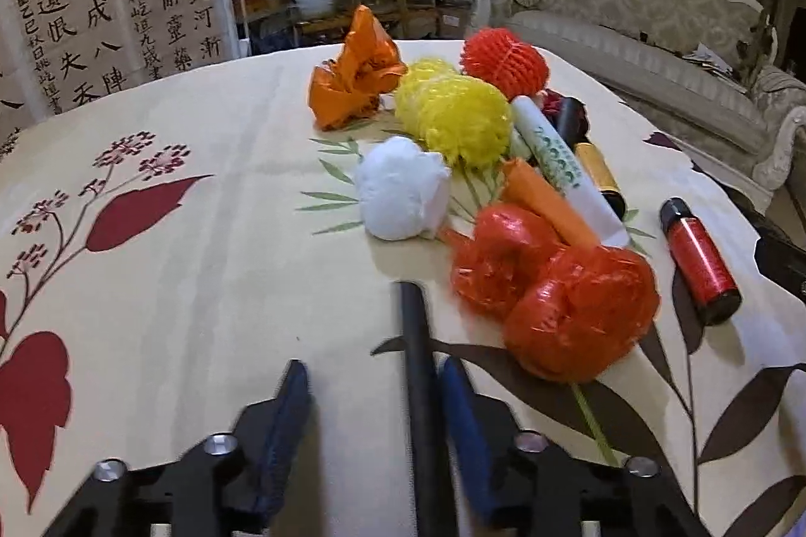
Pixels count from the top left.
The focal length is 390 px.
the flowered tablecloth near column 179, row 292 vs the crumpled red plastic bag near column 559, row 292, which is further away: flowered tablecloth
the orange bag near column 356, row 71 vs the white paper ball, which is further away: orange bag
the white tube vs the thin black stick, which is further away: white tube
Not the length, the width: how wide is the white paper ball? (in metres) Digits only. 0.039
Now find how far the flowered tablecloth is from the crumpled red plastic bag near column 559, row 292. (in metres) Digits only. 0.145
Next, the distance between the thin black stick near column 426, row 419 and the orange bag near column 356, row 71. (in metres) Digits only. 0.219
